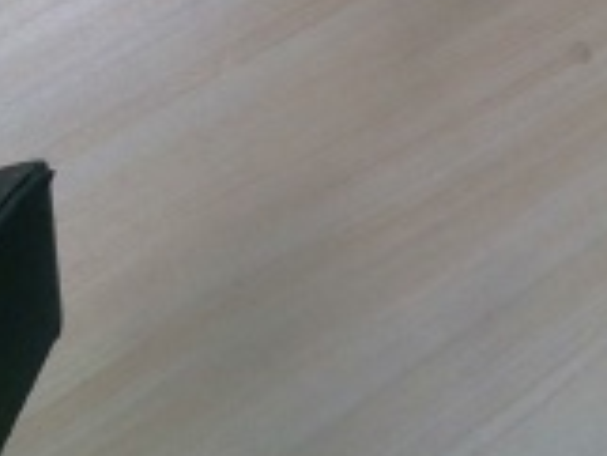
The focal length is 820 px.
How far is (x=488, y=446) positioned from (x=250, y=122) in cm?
9.8

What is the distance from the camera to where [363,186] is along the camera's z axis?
0.197 m

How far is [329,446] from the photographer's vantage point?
196mm

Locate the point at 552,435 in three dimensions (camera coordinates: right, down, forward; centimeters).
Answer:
(6.1, 5.1, 21.0)

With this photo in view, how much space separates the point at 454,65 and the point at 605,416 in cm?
9.6

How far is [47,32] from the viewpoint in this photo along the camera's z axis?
7.00 inches

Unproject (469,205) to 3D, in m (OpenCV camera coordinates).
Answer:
(0.041, -0.006, 0.204)

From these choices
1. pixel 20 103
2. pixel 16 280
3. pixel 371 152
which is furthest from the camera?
pixel 371 152

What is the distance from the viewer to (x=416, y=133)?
20.0 cm

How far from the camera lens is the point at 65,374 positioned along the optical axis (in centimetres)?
18.1

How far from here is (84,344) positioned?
0.182 meters

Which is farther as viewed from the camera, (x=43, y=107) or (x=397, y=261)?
(x=397, y=261)

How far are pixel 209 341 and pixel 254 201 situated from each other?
33 mm

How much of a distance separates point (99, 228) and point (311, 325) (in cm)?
5.4

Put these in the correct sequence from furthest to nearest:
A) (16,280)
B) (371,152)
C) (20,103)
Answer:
(371,152), (20,103), (16,280)

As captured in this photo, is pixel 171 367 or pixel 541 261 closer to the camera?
pixel 171 367

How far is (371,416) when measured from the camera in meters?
0.198

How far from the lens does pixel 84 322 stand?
0.181 meters

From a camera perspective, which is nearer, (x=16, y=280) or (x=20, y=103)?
(x=16, y=280)

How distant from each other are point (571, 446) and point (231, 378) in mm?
88

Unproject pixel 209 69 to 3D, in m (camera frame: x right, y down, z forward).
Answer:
(-0.022, -0.037, 0.187)

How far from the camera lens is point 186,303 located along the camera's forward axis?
187mm
